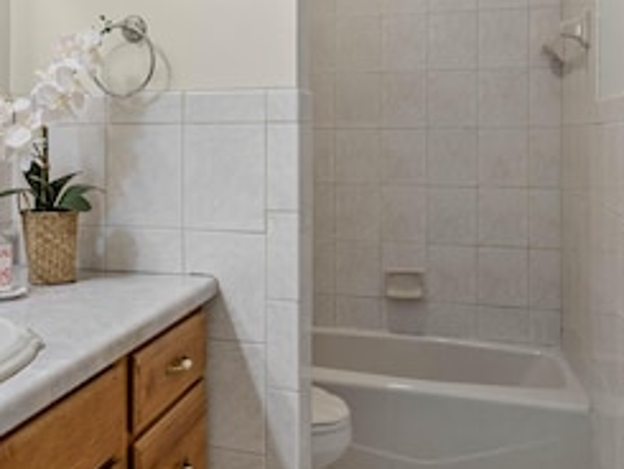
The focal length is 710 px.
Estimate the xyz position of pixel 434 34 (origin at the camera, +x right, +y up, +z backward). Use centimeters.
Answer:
(51, 86, -305)

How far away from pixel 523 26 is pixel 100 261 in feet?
6.84

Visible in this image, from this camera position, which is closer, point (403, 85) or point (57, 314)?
point (57, 314)

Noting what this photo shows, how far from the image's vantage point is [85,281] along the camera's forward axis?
1.55m

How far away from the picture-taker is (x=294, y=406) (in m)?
1.64

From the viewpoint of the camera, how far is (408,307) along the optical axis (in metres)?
3.21

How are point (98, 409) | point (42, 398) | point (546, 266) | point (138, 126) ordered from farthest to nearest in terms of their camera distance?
point (546, 266) > point (138, 126) > point (98, 409) > point (42, 398)

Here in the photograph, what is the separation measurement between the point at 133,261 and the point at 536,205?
1.93 meters

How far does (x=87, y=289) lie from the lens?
1.48 metres

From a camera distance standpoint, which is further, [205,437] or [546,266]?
[546,266]

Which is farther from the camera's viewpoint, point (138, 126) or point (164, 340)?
point (138, 126)

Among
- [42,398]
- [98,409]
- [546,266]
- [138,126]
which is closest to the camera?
[42,398]

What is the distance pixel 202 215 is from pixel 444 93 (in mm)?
1762

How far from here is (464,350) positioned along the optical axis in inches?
123

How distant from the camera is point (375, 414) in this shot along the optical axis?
2620 millimetres

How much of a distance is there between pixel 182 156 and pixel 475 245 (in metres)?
1.82

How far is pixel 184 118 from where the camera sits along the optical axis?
1596 millimetres

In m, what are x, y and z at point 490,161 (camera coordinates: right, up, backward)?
(0.71, 0.32, -3.08)

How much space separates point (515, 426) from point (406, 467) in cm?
39

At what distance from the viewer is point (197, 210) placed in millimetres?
1614

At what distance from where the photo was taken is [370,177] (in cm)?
320

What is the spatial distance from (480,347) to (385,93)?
1107 mm

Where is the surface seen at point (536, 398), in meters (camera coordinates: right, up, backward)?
(0.70, -0.51, -2.57)
